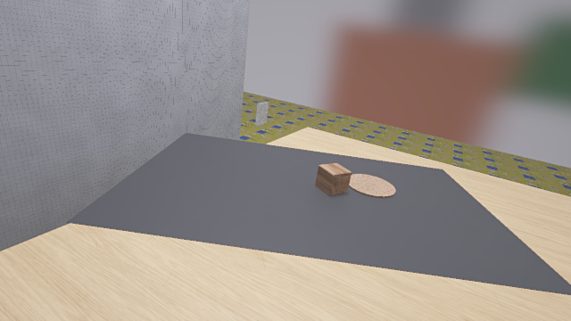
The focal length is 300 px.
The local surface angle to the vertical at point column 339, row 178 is 1°.
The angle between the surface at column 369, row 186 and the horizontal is 0°.
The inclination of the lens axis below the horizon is 21°.
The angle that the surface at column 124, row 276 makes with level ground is 0°.
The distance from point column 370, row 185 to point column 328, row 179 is 4.6 inches.
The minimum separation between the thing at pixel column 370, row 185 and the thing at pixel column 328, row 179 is 0.8 inches.
